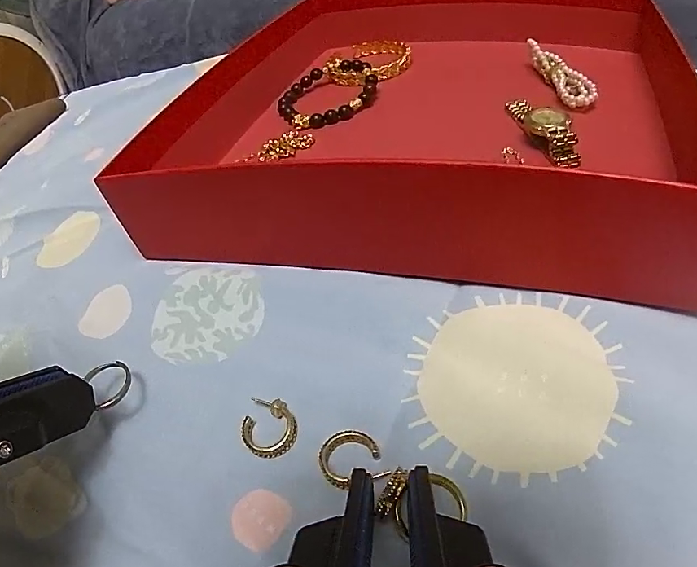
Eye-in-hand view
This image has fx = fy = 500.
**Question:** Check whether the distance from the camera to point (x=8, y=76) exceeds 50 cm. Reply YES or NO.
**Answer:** YES

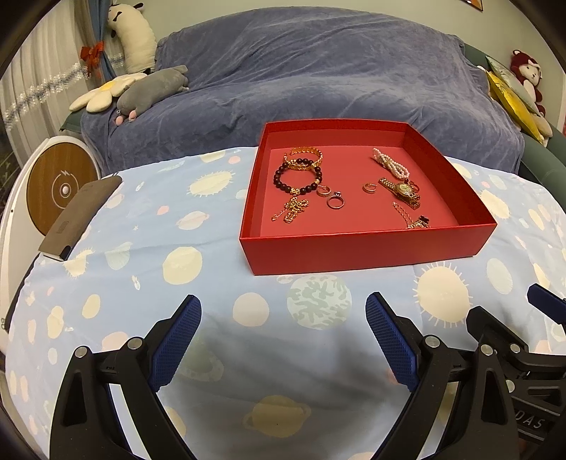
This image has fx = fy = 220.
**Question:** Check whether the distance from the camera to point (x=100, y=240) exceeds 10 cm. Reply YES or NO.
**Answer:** YES

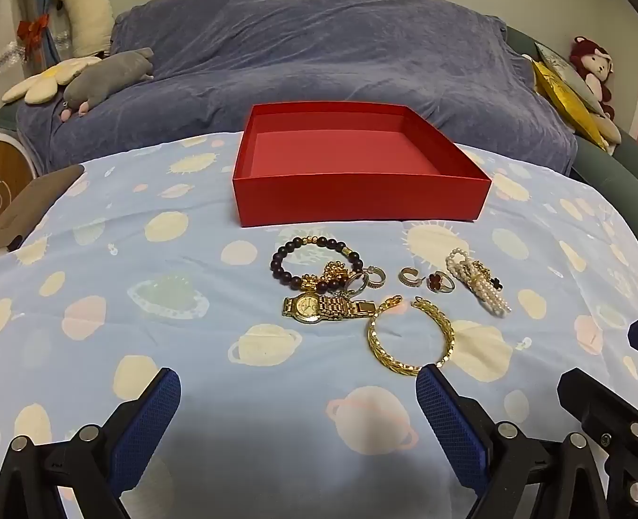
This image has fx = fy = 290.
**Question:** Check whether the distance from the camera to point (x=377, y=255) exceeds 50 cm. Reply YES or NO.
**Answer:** NO

